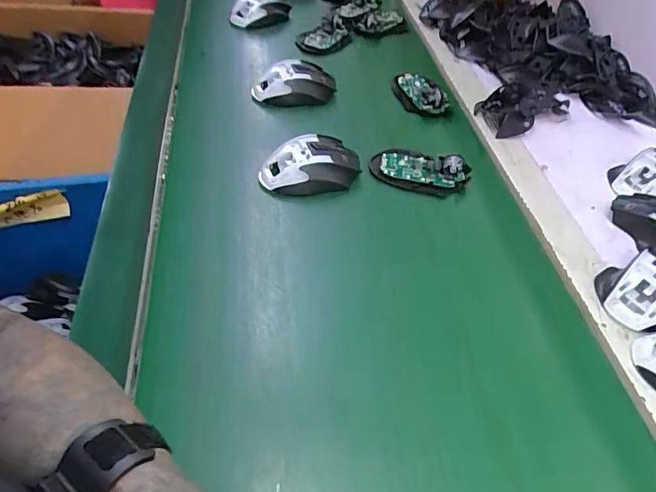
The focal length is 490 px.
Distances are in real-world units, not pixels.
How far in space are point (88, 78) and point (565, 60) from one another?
0.947m

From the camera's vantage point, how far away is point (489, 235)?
547 mm

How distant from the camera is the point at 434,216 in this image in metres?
0.549

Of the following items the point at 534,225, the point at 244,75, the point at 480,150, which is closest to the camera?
the point at 534,225

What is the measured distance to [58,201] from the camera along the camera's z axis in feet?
2.585

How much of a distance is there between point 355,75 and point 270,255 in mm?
386

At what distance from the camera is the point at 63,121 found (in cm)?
90.4

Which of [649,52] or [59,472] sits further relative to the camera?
[649,52]

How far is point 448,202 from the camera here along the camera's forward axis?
0.558m

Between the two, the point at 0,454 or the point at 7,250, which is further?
the point at 7,250

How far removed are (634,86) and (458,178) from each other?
39.5 cm

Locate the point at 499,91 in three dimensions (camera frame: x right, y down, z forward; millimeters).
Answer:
(248, -223, 702)

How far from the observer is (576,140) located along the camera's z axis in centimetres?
67.1

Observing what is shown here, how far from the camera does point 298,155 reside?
1.770 feet

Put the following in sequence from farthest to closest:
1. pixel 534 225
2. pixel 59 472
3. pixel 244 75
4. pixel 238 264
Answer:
1. pixel 244 75
2. pixel 534 225
3. pixel 238 264
4. pixel 59 472

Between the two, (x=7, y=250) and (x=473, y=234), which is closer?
(x=473, y=234)

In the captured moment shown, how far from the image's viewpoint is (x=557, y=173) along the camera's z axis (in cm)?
61.4

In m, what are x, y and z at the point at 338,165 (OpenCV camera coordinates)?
(0.012, -0.089, 0.542)

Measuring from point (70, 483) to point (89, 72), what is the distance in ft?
3.363

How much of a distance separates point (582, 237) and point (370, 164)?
0.818 ft

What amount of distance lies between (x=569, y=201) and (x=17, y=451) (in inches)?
22.51

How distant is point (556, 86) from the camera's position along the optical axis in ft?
2.481

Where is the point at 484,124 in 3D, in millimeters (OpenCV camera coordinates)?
(217, -168, 671)
